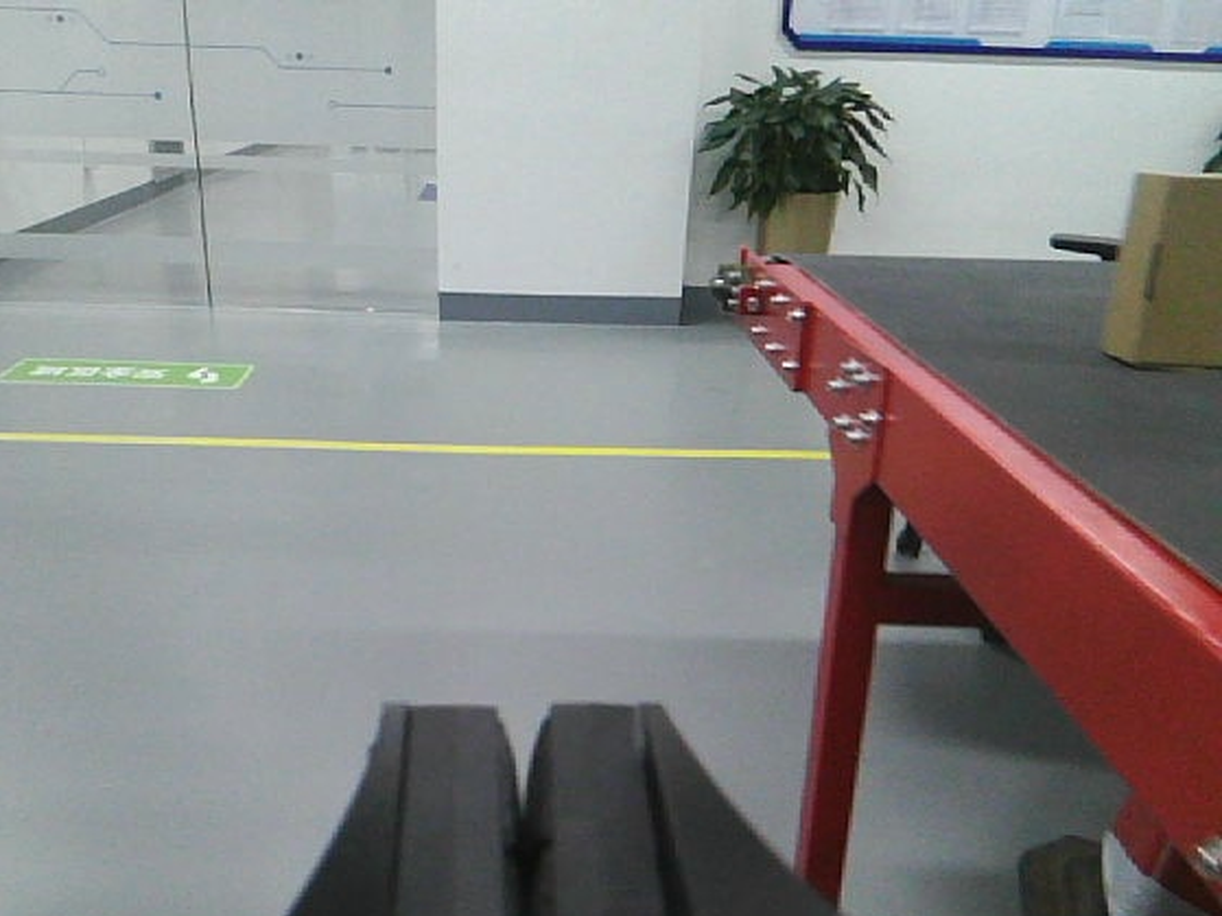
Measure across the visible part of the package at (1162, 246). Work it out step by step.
Real size ≈ 15.1 cm
Edge pixels: (1162, 175), (1162, 363)
Size in pixels = 363 − 175 = 188 px
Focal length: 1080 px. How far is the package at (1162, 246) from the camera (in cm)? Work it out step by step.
Depth = focal length × real size ÷ size in pixels = 1080 × 15.1 ÷ 188 = 86.7 cm
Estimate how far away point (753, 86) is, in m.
4.050
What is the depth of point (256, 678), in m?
1.798
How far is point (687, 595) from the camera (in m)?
2.101
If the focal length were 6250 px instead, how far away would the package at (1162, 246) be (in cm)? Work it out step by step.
Depth = focal length × real size ÷ size in pixels = 6250 × 15.1 ÷ 188 = 502.0 cm
